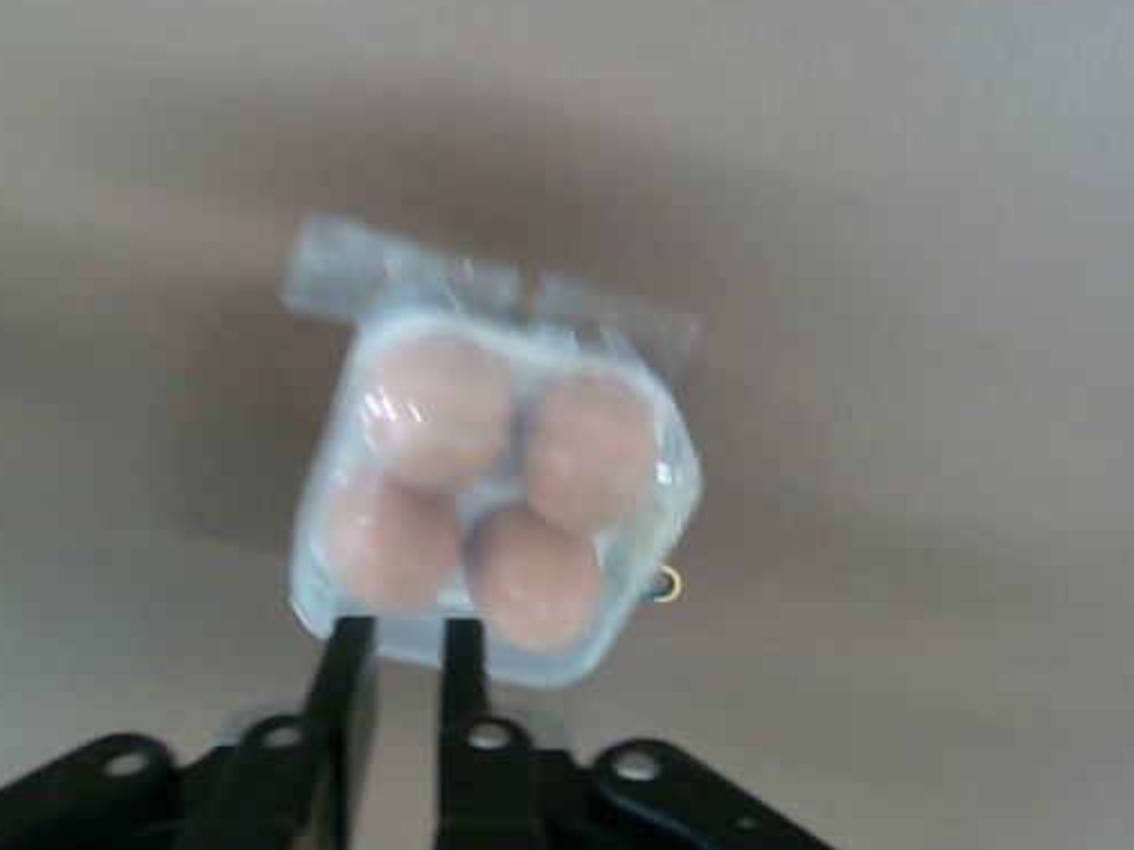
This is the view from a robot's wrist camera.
would the egg @ (x=533, y=573) be more than 3 centimeters across
(yes/no) Answer: Yes
At what distance from the camera does the egg @ (x=533, y=573) appear? Use a full sentence. Answer: The photo places the egg @ (x=533, y=573) at a depth of 26.4 centimeters.
